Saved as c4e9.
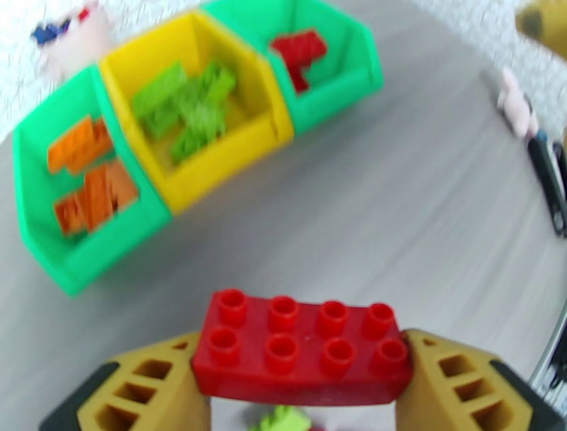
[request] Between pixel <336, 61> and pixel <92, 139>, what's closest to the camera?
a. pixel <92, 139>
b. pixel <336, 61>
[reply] a
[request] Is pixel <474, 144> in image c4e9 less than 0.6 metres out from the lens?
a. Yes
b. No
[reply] a
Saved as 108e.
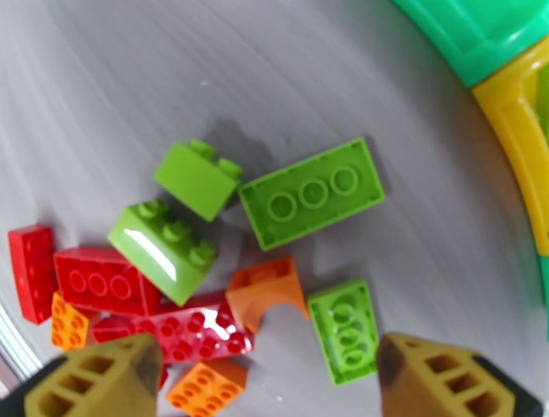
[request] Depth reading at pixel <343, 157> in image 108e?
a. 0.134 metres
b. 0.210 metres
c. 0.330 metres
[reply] a
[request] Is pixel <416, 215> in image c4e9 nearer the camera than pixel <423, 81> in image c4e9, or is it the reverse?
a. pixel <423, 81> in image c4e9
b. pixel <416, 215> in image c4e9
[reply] b
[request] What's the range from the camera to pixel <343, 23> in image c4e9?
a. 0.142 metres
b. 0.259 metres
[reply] b
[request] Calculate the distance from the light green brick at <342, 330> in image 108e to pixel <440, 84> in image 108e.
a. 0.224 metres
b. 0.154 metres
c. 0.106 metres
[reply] b
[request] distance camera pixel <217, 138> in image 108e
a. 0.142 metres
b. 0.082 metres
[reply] a
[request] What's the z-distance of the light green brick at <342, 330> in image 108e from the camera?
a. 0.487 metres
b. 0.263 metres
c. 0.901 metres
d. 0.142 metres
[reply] d
